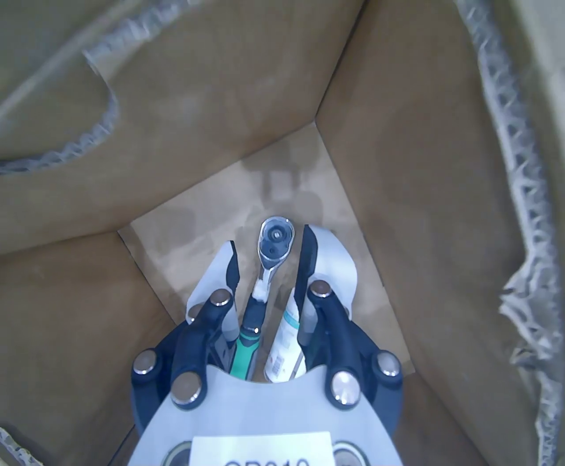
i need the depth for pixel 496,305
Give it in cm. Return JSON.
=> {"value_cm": 7.7}
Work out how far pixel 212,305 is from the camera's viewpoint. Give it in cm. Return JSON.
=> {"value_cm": 8.7}
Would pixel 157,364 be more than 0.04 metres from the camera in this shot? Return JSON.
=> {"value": true}
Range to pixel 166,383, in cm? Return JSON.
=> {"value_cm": 6.6}
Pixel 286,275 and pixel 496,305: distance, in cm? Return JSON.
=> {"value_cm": 15.6}
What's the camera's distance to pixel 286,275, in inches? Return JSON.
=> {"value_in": 8.4}
